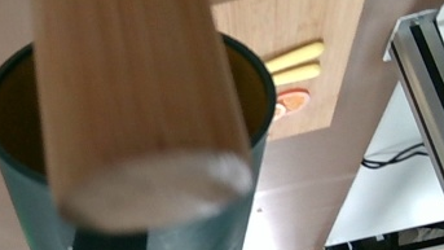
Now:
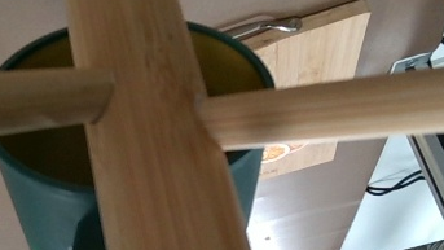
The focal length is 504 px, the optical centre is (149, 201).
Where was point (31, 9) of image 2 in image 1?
out of view
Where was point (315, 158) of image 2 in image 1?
[311, 123]
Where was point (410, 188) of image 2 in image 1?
[407, 163]
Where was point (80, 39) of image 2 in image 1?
out of view
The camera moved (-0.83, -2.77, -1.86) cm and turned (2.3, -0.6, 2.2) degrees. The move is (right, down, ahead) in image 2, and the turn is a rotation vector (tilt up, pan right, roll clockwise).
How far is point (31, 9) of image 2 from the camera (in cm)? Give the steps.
Match in image 1: out of view, so can't triangulate
Estimated depth ≈ 37.9 cm
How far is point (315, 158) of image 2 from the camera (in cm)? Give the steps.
Match in image 1: (311, 123)
Lens distortion: small
With the camera's turn undone = (311, 123) rotated by (-2.3, 0.6, -2.2) degrees = (313, 137)
Parallax in y = 137 - 158 = -21 px
Pixels from centre = 137 - 201 = -64 px
Depth = (focal length * move down - pixels from centre * move ahead) / parallax = (504 * (-2.77) - (-64) * (-1.86)) / (-21) = (-1396.08 - 119.04) / (-21) = -1515.12 / (-21) = 72.1 cm
